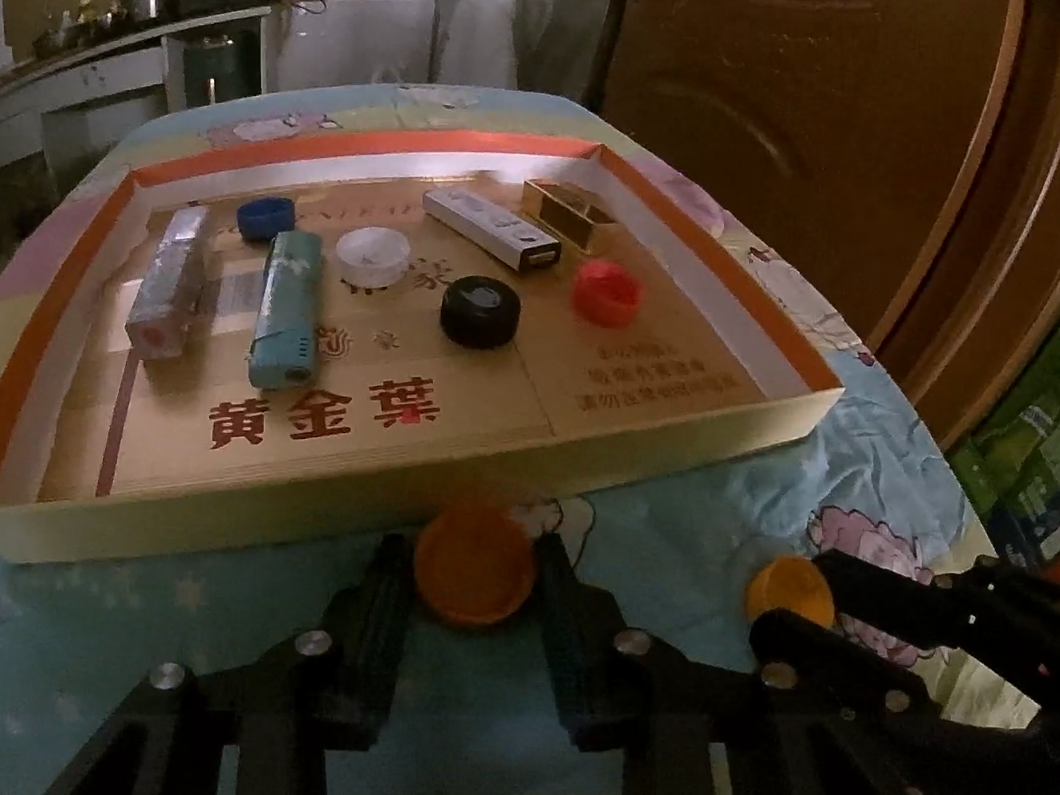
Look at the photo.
Prompt: What's the minimum gripper opening that fits around the round orange plastic cap?
Response: 3.1 cm

